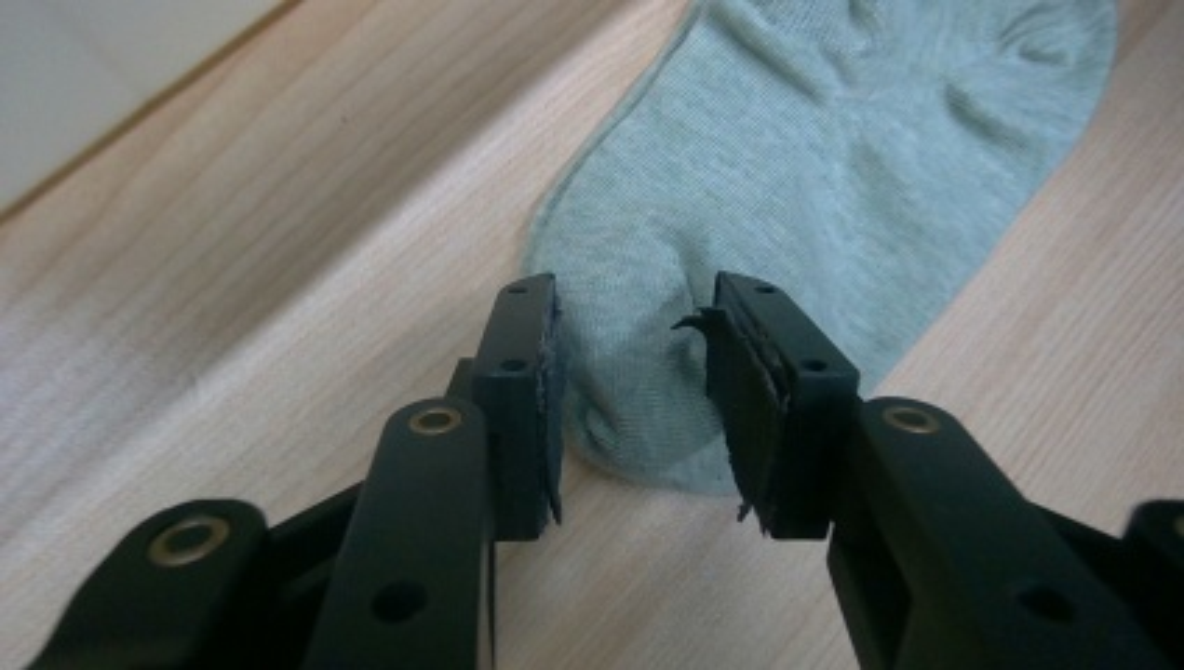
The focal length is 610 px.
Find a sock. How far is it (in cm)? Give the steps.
Pixel: (836, 138)
Opposite edges: (646, 74), (945, 304)
Span in the image = sqrt((945 - 646)**2 + (304 - 74)**2) = 377 px
True span ~ 8.3 cm
Distance = focal length * true span / span in the image = 610 * 8.3 / 377 = 13.4 cm
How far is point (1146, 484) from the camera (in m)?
0.14
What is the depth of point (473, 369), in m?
0.08
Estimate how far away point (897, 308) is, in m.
0.13
